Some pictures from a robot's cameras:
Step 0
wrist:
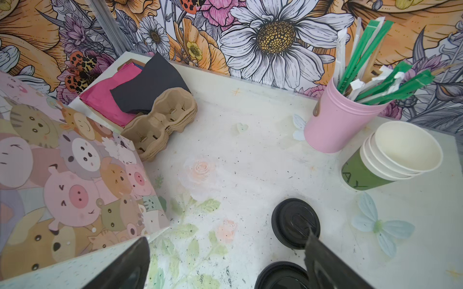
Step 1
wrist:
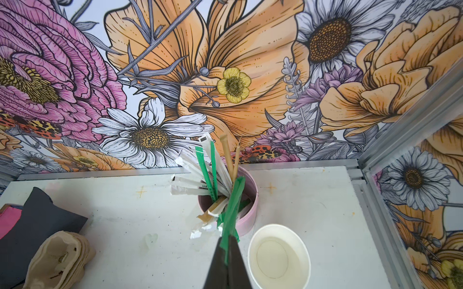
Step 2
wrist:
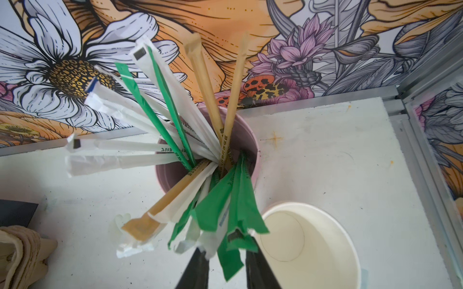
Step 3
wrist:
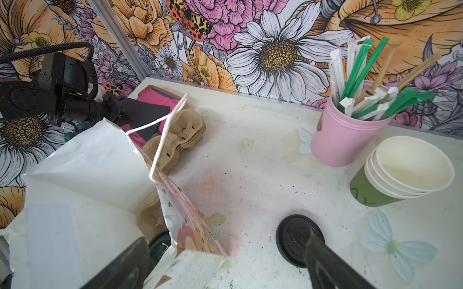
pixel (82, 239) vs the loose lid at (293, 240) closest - pixel (82, 239)
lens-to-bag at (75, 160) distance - 22.9cm
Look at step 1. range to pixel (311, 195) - 40.9cm
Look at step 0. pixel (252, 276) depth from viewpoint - 31.0cm
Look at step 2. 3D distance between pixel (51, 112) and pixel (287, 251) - 49.1cm
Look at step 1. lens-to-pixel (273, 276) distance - 30.9cm
